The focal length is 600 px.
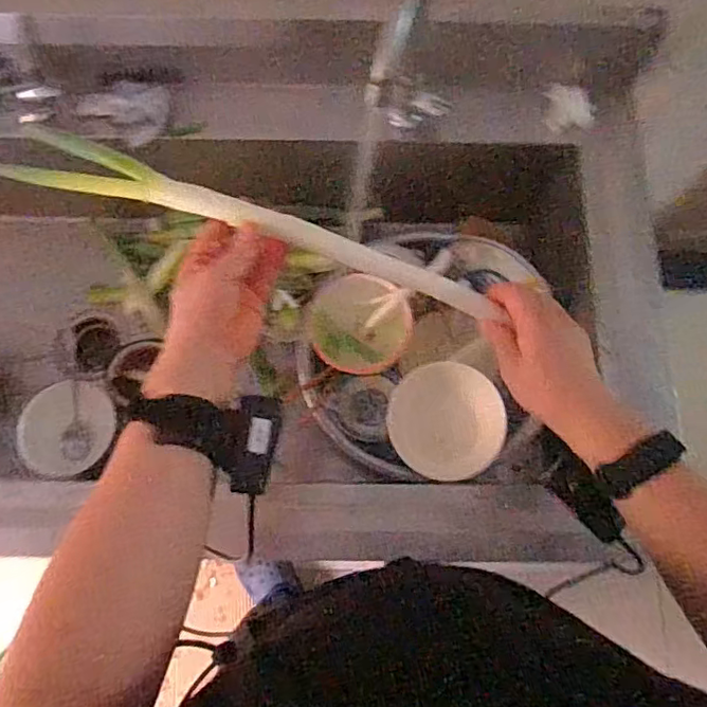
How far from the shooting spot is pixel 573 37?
67.2cm

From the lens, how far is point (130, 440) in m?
0.41

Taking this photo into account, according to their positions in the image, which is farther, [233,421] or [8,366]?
[8,366]

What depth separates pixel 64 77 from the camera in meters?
0.72

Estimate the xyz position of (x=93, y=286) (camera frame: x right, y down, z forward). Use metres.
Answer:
(-0.378, -0.101, 0.878)

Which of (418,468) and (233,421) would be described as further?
(418,468)

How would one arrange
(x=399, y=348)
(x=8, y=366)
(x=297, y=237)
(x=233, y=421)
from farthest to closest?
(x=8, y=366) → (x=399, y=348) → (x=297, y=237) → (x=233, y=421)

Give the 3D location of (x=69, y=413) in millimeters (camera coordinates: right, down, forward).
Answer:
(-387, 79, 831)

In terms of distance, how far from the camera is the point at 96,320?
892 millimetres

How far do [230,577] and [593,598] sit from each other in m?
0.93

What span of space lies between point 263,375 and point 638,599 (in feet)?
1.57

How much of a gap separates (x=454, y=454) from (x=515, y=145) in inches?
15.49

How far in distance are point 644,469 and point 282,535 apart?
0.35 m

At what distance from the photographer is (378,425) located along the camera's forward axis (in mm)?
779

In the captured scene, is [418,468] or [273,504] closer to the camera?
[273,504]

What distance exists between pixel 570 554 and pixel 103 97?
727 millimetres

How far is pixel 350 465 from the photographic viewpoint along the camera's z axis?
77.6 centimetres

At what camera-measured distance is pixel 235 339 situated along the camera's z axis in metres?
0.47

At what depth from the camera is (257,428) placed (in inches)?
16.97

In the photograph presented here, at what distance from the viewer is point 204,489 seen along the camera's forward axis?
16.74 inches

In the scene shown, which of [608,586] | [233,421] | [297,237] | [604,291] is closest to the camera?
[233,421]

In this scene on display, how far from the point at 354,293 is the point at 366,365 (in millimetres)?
95

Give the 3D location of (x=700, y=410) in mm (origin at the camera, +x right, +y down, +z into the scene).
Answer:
(364, 58, 624)
